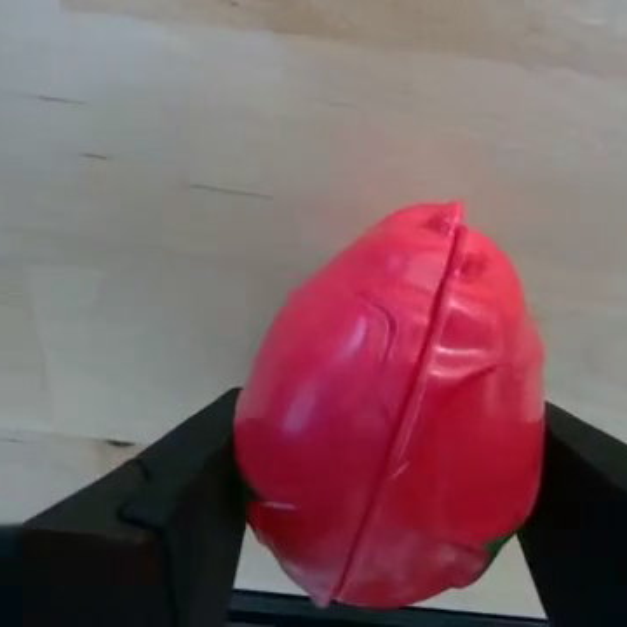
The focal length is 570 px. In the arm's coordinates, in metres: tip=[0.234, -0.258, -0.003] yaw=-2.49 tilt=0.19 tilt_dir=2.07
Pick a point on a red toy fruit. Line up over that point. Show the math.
Red toy fruit: pixel (392, 434)
Spot straight below the gripper: (385, 417)
Offset right in the picture ≈ -0.001 m
Offset up in the picture ≈ 0.022 m, ignoring height (the point only appears below the landing spot because of the viewpoint)
Picture right, in the arm's axes = (cos(yaw), sin(yaw)) = (cos(-2.49), sin(-2.49)) = (-0.795, -0.606)
Picture up, in the arm's axes = (-sin(yaw), cos(yaw)) = (0.606, -0.795)
Move = offset right · picture right + offset up · picture up = -0.001 · (-0.795, -0.606) + 0.022 · (0.606, -0.795) = (0.014, -0.017) m
Target = tip + move = (0.234, -0.258) + (0.014, -0.017) = (0.248, -0.275) m
Length of the move = √(0.014² + (-0.017)²) = 0.022 m
Lined up before the move (within 0.02 m)? 0.022 ≥ 0.02, so no
